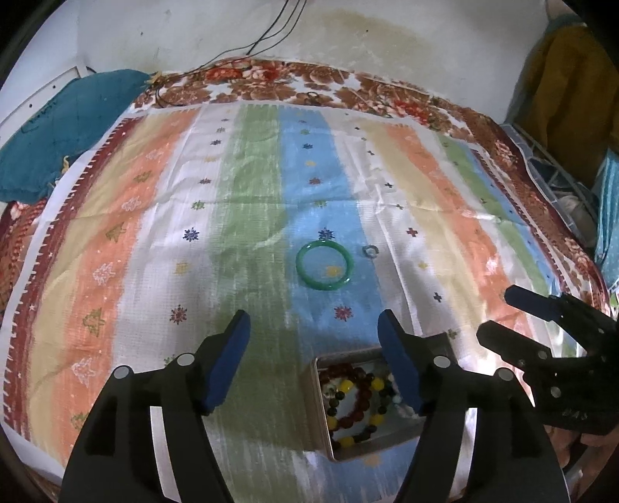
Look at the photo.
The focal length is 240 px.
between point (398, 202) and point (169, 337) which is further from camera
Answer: Point (398, 202).
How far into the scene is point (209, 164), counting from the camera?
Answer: 379 mm.
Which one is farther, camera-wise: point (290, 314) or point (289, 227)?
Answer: Point (289, 227).
